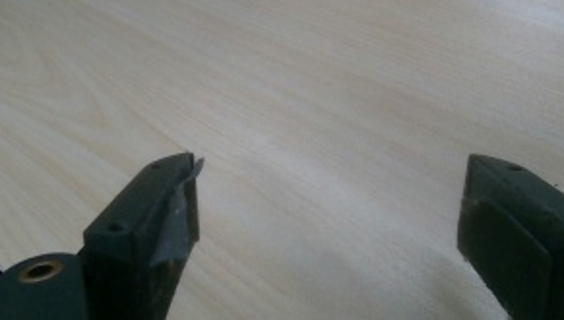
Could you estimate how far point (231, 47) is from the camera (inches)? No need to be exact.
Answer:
7 inches
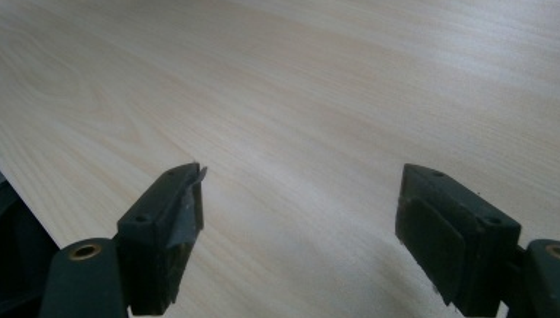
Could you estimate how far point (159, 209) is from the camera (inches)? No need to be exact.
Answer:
3 inches
